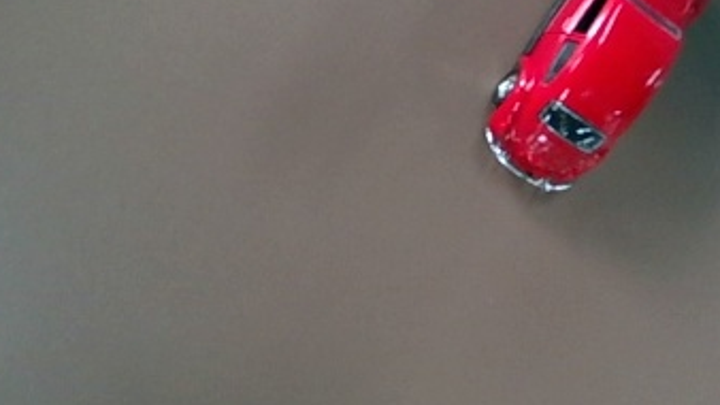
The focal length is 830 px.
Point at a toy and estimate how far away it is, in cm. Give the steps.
Position in the image: (601, 47)
Opposite edges: (548, 18), (657, 89)
Apparent span = sqrt((657 - 548)^2 + (89 - 18)^2) = 130 px
Physical span: about 4.1 cm
Distance = focal length * physical span / apparent span = 830 * 4.1 / 130 = 26.2 cm
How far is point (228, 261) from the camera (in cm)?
26.7
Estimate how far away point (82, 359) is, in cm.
26.3
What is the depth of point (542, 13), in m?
0.275
